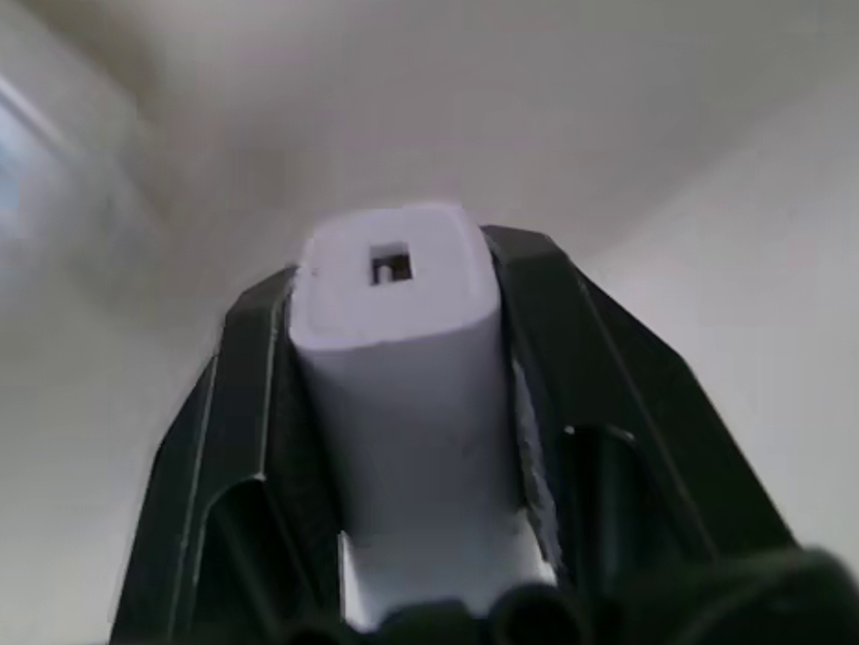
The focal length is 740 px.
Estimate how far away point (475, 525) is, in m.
0.080
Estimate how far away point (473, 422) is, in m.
0.074
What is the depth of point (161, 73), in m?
0.144
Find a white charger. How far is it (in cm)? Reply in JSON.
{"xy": [398, 352], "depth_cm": 7.1}
